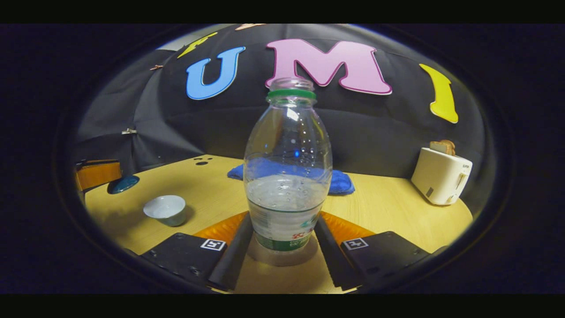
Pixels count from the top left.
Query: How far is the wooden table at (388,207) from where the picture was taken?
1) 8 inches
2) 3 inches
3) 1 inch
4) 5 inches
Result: 1
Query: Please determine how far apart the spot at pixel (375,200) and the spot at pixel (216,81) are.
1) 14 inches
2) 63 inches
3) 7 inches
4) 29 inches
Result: 4
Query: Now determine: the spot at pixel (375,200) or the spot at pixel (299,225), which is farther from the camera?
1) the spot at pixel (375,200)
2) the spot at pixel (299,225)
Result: 1
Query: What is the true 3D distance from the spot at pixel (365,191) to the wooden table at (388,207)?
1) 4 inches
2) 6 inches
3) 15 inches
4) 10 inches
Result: 1
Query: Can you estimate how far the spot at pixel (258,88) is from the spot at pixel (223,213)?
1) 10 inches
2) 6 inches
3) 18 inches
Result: 3
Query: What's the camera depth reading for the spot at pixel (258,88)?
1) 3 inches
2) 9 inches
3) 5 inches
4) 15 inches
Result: 4
